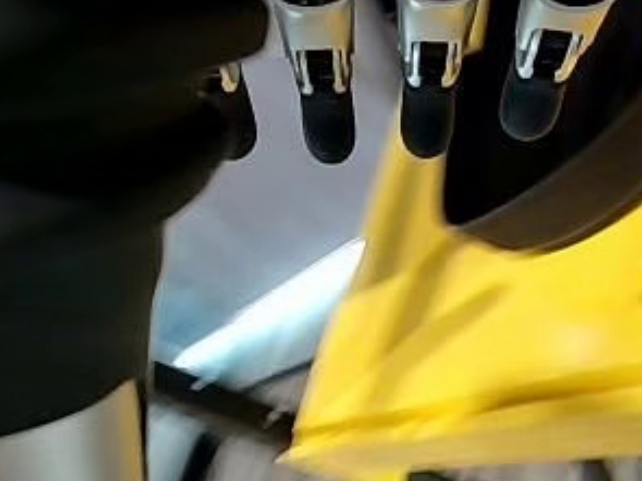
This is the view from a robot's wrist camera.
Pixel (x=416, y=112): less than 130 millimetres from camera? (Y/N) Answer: N
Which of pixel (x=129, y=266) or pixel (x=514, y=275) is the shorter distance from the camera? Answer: pixel (x=129, y=266)
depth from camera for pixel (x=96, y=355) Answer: 70 millimetres
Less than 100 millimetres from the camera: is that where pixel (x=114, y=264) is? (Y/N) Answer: Y
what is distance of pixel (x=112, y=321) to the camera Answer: 68 millimetres
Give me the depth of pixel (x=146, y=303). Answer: 72 millimetres
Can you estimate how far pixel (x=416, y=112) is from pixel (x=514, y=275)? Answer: 192 millimetres
